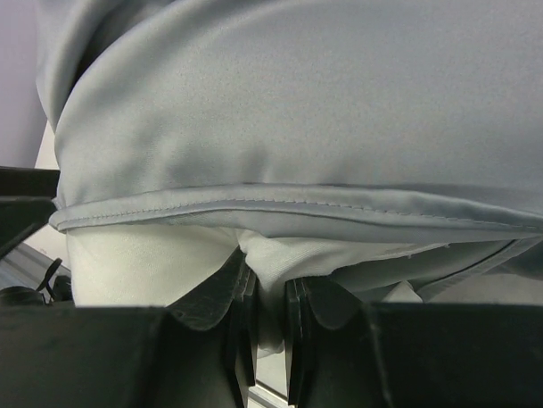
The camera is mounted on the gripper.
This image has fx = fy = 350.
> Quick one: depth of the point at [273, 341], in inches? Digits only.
4
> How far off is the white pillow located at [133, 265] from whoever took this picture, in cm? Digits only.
15
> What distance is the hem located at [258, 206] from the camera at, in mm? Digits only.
112
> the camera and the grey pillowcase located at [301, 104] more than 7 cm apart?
Yes
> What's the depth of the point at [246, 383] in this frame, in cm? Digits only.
8
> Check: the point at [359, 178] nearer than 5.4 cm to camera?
No
